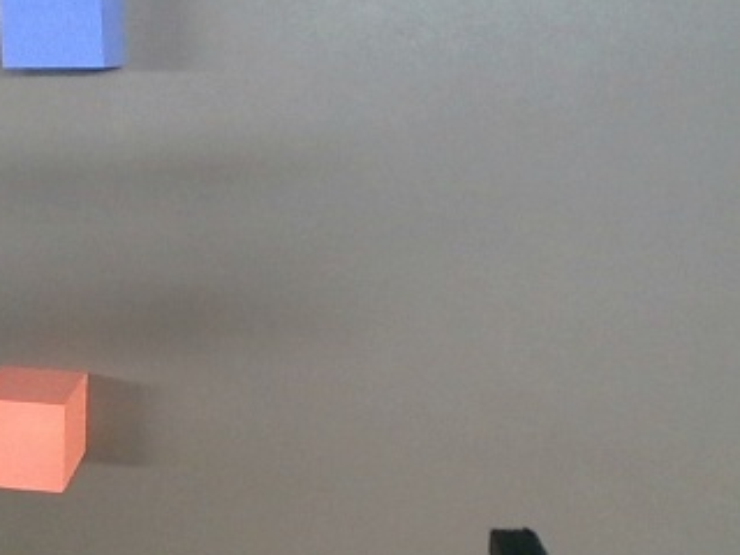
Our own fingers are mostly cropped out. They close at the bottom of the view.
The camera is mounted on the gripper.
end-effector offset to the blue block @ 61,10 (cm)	left by 11.4, then up by 13.9, then forward by 36.6
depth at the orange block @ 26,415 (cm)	56.3
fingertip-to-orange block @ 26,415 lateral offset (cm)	left by 14.9
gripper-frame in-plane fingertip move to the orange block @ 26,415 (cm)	left by 14.9, then down by 10.8
